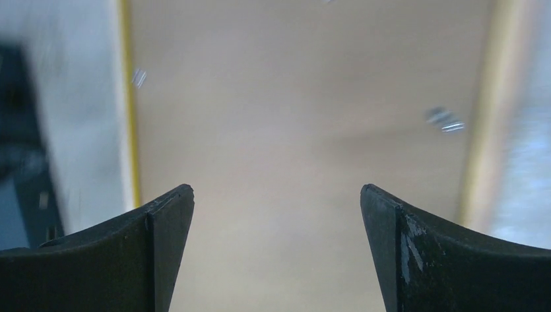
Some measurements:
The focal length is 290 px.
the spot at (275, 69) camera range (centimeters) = 25
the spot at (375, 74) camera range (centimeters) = 22
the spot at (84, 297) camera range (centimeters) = 7
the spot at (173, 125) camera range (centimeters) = 29
